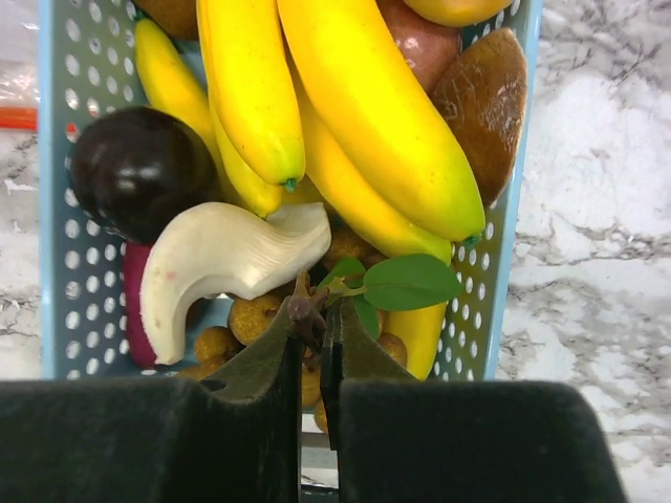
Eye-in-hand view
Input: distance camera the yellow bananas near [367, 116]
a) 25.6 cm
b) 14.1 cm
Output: b
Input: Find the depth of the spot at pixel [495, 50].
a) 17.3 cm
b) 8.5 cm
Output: a
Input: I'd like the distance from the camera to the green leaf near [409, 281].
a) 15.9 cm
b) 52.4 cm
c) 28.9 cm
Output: a
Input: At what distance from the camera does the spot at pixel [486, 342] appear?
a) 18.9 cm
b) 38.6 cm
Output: a
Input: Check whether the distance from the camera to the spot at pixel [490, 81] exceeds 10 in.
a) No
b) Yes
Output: a
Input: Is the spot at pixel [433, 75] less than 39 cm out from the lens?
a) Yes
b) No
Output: a
